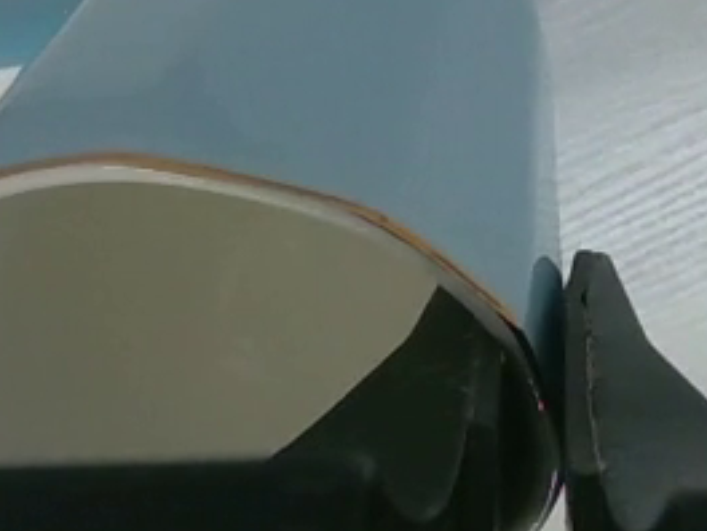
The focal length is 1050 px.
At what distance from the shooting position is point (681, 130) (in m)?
0.212

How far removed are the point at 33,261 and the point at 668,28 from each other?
12.5cm

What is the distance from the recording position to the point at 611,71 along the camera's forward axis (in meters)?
0.209

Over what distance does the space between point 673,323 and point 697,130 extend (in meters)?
0.050

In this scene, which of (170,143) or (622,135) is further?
(622,135)

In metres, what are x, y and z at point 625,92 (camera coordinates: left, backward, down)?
(-0.056, -0.211, -0.036)

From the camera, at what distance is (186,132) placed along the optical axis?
0.367 feet

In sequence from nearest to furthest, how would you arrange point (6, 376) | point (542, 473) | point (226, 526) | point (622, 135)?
point (226, 526), point (542, 473), point (6, 376), point (622, 135)

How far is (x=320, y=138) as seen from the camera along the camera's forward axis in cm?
11.6

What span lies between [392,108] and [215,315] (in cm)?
5.2

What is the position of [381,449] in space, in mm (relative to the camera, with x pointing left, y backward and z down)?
(-2, -83, 14)

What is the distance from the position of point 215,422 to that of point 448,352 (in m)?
0.068

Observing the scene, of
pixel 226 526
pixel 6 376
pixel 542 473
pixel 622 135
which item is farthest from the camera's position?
pixel 622 135

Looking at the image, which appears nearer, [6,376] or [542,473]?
[542,473]

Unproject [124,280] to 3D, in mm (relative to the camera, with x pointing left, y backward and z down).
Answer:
(33, -161, 2)

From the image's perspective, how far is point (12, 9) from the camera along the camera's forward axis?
0.190 metres

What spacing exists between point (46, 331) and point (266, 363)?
31mm

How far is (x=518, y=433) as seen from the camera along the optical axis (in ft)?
0.347

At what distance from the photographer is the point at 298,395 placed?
0.164 metres

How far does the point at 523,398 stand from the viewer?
0.104 m

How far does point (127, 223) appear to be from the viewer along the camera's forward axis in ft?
0.528

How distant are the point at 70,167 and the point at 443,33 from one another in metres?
0.062
